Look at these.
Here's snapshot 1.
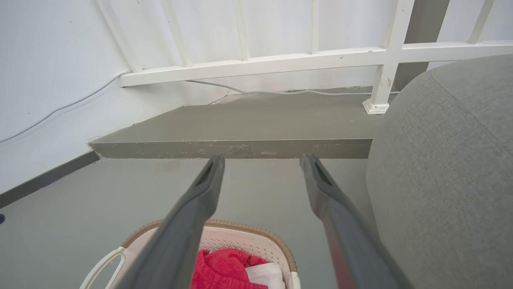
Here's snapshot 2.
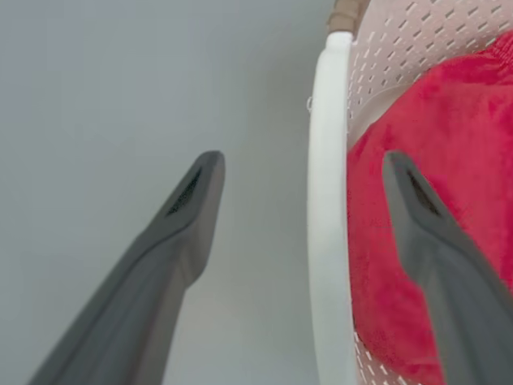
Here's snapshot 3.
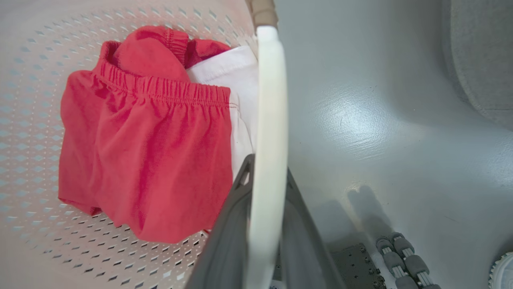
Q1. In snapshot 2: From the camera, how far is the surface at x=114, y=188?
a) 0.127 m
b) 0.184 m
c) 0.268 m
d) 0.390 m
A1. c) 0.268 m

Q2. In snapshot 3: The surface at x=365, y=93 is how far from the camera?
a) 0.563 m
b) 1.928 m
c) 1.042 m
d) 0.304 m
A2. d) 0.304 m

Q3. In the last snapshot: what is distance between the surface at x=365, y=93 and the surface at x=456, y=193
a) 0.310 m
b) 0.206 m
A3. b) 0.206 m

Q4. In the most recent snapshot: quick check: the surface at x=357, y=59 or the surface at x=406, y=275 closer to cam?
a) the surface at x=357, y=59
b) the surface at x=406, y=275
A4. b) the surface at x=406, y=275

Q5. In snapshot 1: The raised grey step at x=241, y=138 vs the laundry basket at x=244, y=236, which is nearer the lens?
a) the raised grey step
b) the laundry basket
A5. b) the laundry basket

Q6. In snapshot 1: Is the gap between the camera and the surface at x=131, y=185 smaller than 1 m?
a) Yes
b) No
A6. a) Yes

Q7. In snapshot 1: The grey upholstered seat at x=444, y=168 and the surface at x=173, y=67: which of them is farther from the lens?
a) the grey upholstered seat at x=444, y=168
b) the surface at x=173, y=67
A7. b) the surface at x=173, y=67

